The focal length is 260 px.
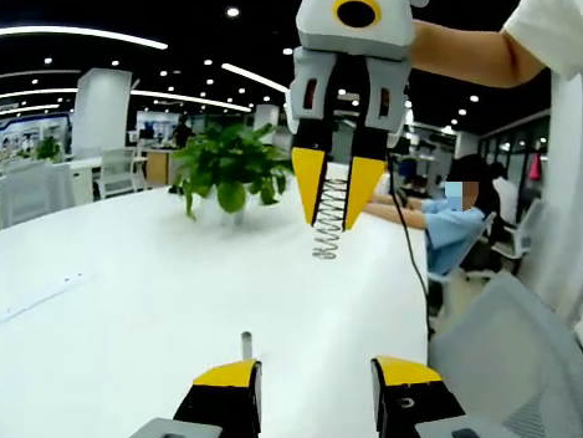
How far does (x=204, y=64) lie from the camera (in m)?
4.666

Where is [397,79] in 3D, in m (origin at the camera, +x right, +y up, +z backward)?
(0.072, 0.100, -0.156)

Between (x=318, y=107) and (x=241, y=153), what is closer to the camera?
(x=318, y=107)

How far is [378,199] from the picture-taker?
3.988ft

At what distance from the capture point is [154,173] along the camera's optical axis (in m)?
4.106

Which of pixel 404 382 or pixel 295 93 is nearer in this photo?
pixel 404 382

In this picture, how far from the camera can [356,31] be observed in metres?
0.136

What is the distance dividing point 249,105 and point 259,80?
2.303 feet

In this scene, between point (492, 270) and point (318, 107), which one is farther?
point (492, 270)

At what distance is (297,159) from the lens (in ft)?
0.536

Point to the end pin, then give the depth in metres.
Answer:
(245, 342), 0.259 metres

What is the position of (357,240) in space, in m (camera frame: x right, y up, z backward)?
(0.195, -0.064, -0.763)

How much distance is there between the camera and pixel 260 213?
0.934 metres

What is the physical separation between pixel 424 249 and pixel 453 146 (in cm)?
542.0

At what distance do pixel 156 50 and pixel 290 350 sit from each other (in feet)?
18.179

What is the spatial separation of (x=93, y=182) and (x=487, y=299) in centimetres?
320.7

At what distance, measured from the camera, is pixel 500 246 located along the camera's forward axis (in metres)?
1.802

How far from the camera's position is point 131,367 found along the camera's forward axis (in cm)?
24.0
